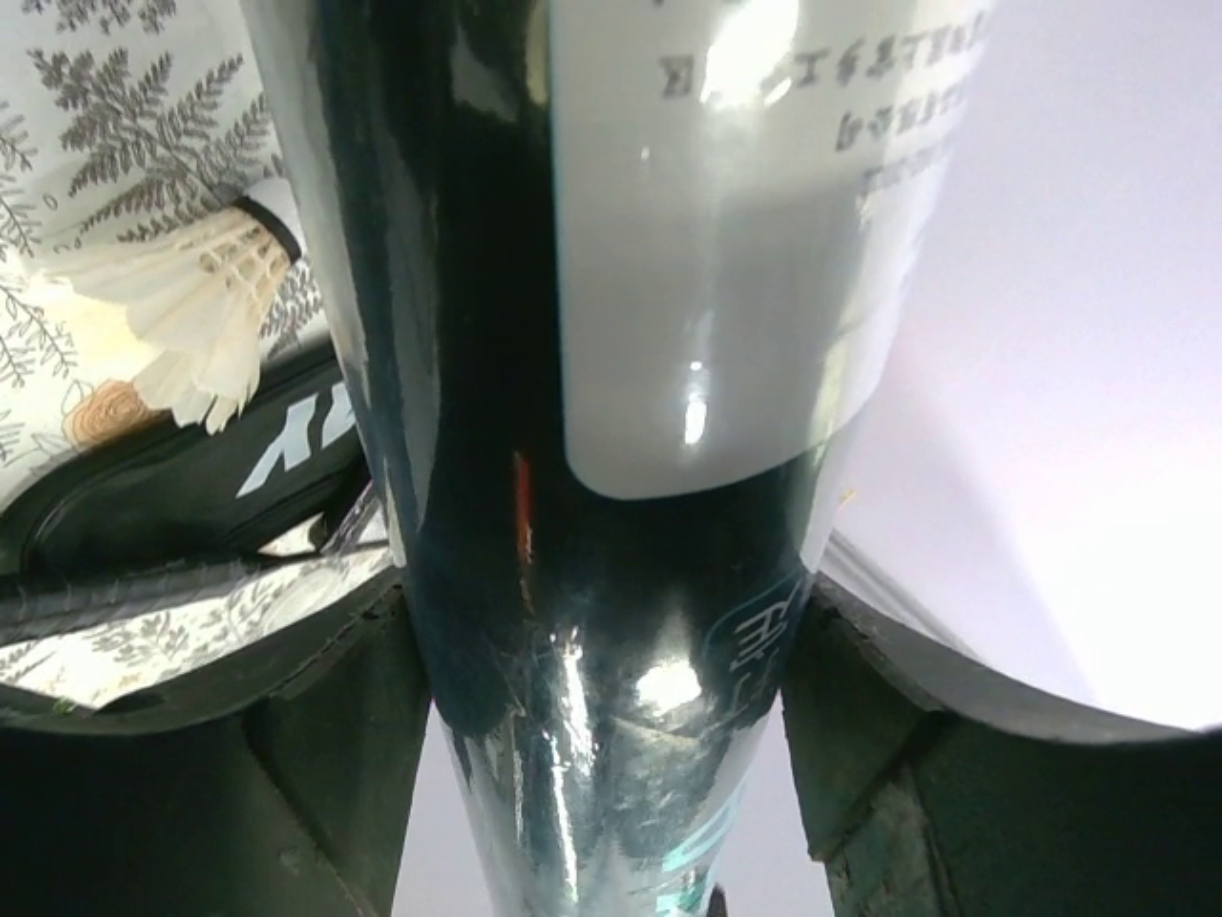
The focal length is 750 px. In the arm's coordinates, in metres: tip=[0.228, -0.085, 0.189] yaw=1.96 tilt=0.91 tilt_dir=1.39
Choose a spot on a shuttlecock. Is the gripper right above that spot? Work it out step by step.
Shuttlecock: pixel (193, 291)
Where the gripper would land: (68, 52)
Gap right in the picture ≈ -0.020 m (measured in the arm's xy plane; from this camera angle, the point appears right of the landing spot)
Gap up in the picture ≈ -0.038 m
Picture right, in the arm's axes = (cos(yaw), sin(yaw)) = (cos(1.96), sin(1.96)) = (-0.379, 0.925)
Picture up, in the arm's axes = (-sin(yaw), cos(yaw)) = (-0.925, -0.379)
Move = gap right * picture right + gap up * picture up = -0.020 * (-0.379, 0.925) + (-0.038) * (-0.925, -0.379) = (0.043, -0.004) m
Goal = tip + move = (0.228, -0.085) + (0.043, -0.004) = (0.271, -0.089) m
Length of the move = sqrt(0.043^2 + (-0.004)^2) = 0.043 m
Lined up (within 0.02 m)? 0.043 >= 0.02, so no
